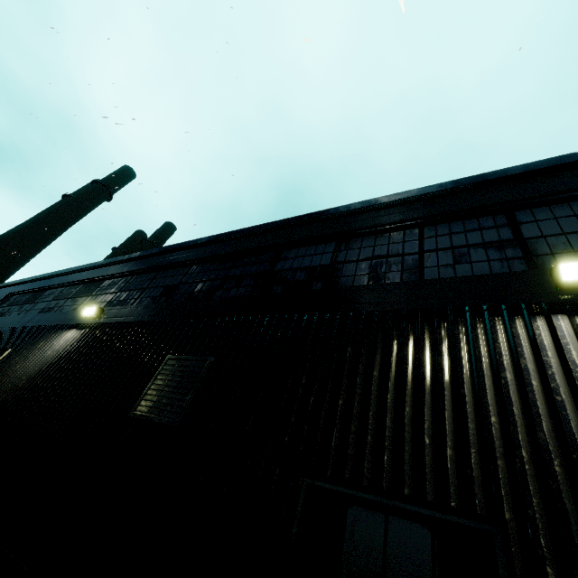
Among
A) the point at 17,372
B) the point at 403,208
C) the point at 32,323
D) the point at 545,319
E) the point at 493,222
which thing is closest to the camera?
the point at 545,319

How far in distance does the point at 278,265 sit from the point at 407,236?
2.41 metres

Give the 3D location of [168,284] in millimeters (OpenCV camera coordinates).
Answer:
(-2989, -123, 7164)

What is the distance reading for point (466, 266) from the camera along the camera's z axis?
384cm

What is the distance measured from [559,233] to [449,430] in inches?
119

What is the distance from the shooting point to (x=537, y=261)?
3.46m

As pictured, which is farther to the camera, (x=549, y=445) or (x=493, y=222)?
(x=493, y=222)

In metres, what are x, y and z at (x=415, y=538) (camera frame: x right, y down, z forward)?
(0.96, 1.88, 2.18)

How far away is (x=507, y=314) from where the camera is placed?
9.80 feet

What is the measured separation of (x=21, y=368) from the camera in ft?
22.1

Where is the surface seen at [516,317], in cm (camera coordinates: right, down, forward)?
(230, 29, 293)

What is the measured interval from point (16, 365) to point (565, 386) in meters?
9.96

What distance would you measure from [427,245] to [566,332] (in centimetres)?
213

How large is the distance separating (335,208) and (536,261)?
3389mm

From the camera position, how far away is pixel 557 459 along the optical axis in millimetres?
2070

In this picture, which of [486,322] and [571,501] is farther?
[486,322]

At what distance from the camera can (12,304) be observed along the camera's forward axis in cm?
1167

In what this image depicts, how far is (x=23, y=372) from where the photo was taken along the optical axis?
6.52m

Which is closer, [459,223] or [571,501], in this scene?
[571,501]

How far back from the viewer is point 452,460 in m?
2.31

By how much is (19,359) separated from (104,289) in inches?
102

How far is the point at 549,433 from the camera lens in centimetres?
219

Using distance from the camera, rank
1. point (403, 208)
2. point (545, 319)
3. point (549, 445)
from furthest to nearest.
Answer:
point (403, 208), point (545, 319), point (549, 445)
